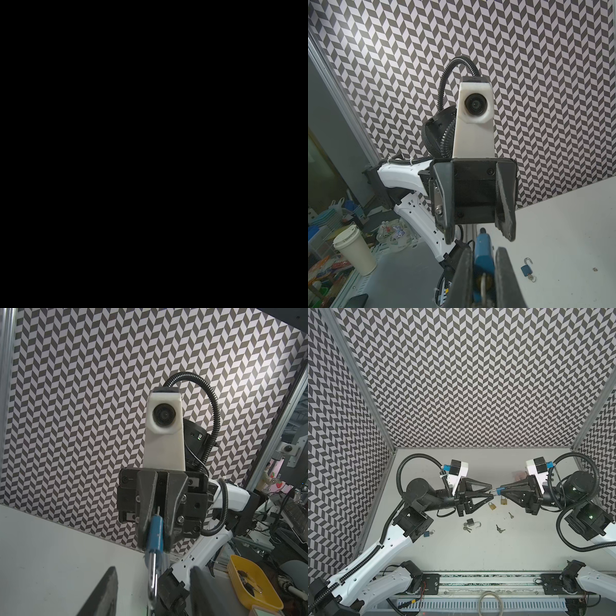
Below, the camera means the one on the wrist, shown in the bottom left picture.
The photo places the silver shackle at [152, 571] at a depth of 10.4 cm.
